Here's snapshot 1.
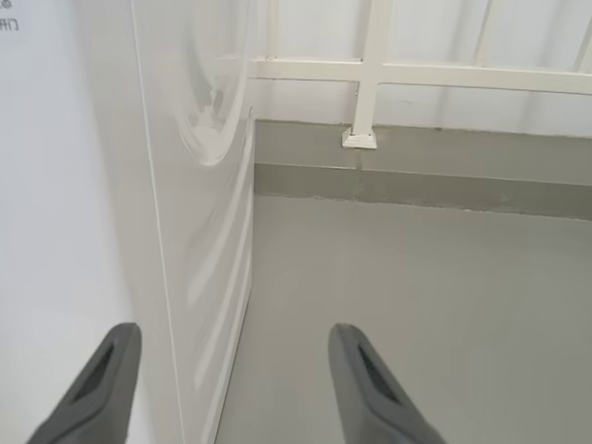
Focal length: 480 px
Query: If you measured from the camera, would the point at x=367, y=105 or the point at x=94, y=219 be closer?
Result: point at x=94, y=219
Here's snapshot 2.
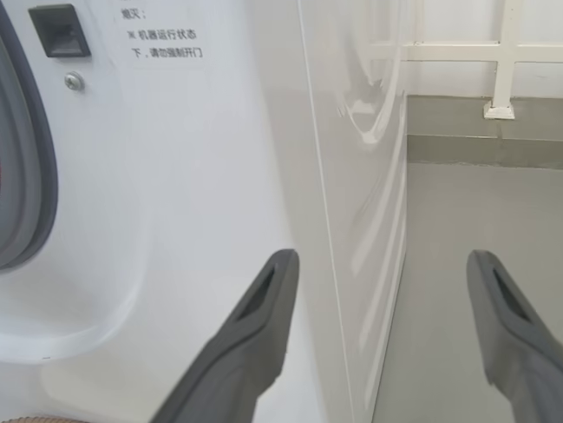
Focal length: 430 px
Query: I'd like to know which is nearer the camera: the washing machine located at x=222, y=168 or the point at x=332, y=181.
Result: washing machine located at x=222, y=168
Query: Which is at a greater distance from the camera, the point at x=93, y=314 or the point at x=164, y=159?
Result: point at x=93, y=314
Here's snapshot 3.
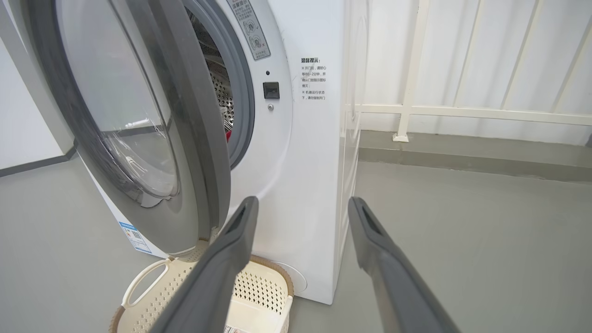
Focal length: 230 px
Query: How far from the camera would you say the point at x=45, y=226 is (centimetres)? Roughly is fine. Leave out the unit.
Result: 87
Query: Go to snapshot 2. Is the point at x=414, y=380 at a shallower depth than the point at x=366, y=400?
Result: No.
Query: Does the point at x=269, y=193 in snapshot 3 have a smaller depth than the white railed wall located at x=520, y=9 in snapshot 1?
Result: Yes.
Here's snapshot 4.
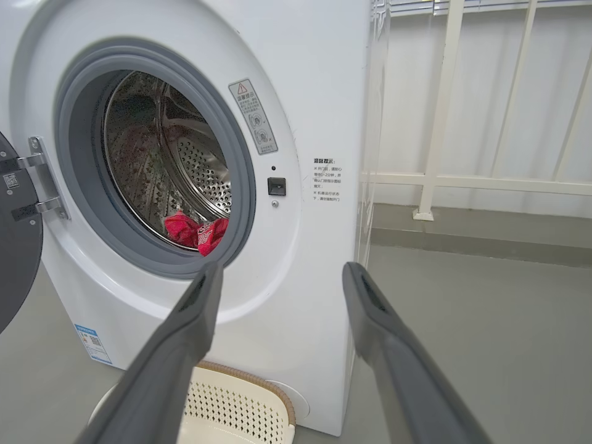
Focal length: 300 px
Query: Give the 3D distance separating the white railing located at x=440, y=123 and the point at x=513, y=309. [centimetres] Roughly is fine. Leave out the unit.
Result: 68
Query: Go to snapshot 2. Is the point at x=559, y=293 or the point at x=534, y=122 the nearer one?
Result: point at x=559, y=293
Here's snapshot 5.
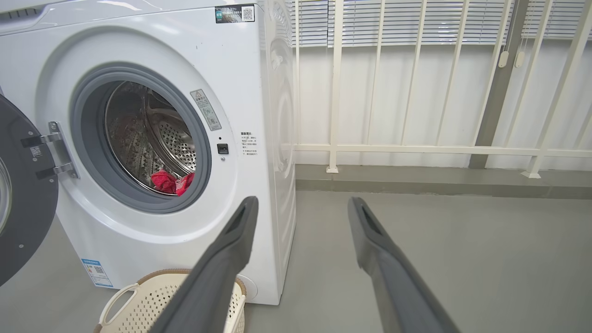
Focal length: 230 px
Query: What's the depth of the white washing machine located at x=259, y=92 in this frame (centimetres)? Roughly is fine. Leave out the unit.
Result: 42
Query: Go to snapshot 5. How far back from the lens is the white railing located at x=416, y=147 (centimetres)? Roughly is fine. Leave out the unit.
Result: 136
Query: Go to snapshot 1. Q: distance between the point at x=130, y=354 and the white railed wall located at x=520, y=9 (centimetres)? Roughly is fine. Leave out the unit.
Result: 127
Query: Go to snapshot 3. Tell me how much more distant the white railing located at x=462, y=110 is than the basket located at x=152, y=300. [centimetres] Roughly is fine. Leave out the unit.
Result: 61
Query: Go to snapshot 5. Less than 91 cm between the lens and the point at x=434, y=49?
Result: No.
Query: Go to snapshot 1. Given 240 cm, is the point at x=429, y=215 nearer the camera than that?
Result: Yes.
